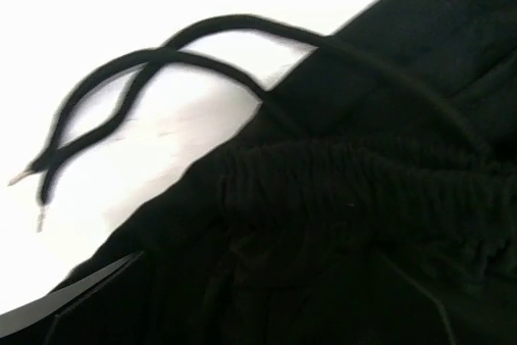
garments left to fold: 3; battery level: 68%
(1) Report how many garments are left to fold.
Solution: There are 3 garments left to fold.
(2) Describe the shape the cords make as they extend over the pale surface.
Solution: The cords are long and thin, arching in curved loops that cross each other.
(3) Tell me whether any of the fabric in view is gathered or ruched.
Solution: Yes, it is gathered.
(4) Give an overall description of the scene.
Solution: A dark, nearly black garment with a gathered elastic band fills the right and lower parts of the view. Two dark drawstring cords curve out from it over a bright white surface at the upper left. A narrow grey strip is visible at the lower left edge.
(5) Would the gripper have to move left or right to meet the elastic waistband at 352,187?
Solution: Compared with the jaws, the elastic waistband at 352,187 is off to the right.
